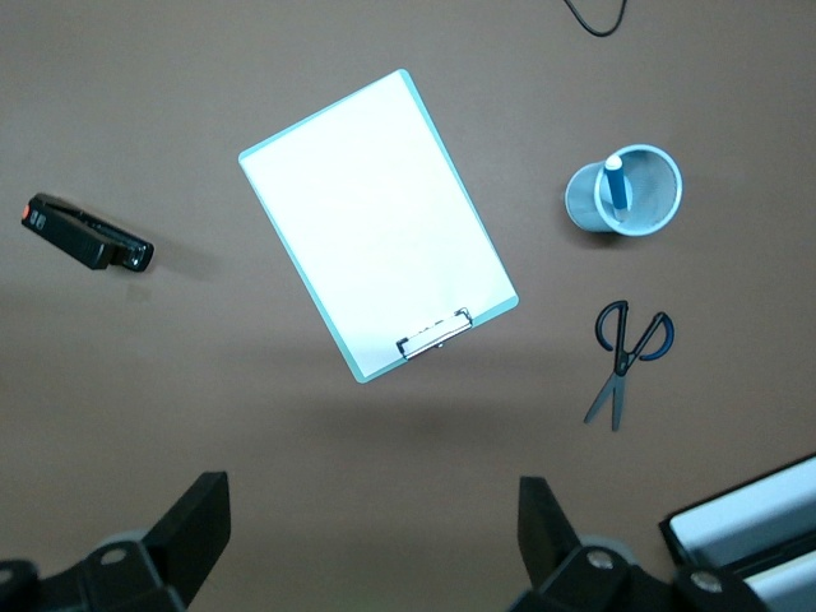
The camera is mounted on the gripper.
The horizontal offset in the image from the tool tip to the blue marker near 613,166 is 208 millimeters right.
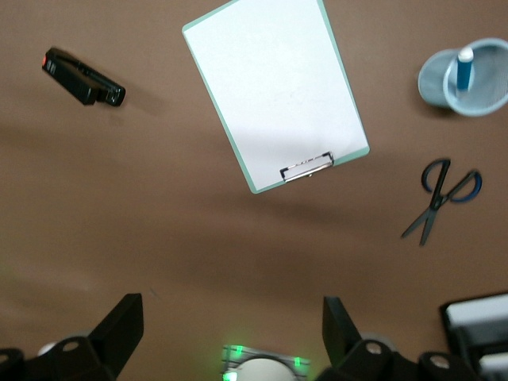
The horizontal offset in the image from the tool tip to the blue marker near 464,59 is 265 millimeters right.
